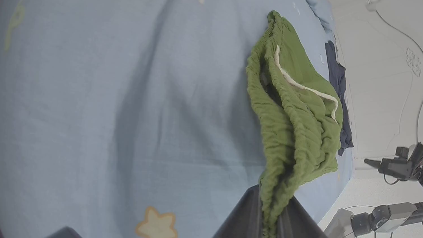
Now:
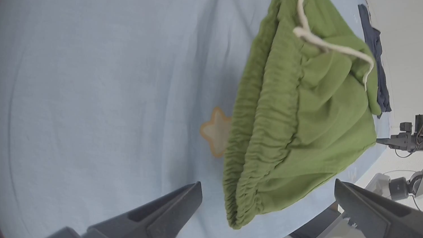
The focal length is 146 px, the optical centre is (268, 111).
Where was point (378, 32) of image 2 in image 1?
[343, 68]
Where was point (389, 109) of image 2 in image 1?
[351, 146]
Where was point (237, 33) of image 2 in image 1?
[170, 118]
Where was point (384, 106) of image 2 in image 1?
[346, 142]
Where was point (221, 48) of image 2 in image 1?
[150, 142]
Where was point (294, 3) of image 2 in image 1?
moved
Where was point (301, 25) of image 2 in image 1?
moved
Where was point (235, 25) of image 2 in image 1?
[169, 108]
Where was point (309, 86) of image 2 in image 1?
moved
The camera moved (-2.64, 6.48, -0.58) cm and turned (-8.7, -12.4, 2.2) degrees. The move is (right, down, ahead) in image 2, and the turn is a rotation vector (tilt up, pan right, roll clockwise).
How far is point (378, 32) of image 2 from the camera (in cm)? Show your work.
Match in image 1: (343, 68)
Lens distortion: too large to triangulate
Estimated depth: about 64.6 cm
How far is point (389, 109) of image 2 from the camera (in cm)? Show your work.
Match in image 1: (351, 146)
Lens distortion: too large to triangulate
Estimated depth: about 56.0 cm
